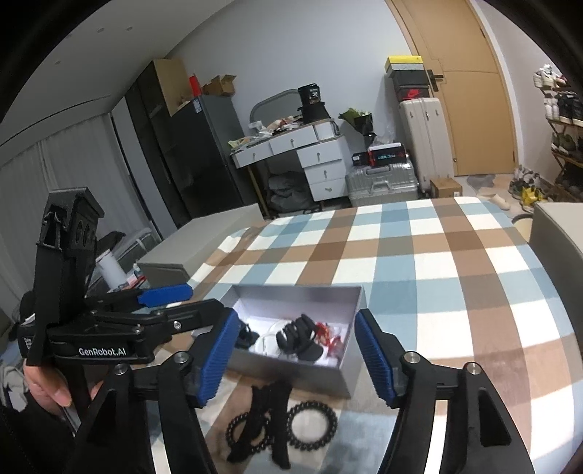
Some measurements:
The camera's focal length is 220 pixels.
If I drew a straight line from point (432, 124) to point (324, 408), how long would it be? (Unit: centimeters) 164.8 cm.
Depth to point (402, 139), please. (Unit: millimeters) 1674 mm.
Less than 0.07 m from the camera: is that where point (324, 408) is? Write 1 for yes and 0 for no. 0
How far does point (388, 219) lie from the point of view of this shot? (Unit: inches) 18.1 in.
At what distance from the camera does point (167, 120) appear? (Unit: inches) 72.9 in.
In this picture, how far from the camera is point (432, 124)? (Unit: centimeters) 112.9 cm.
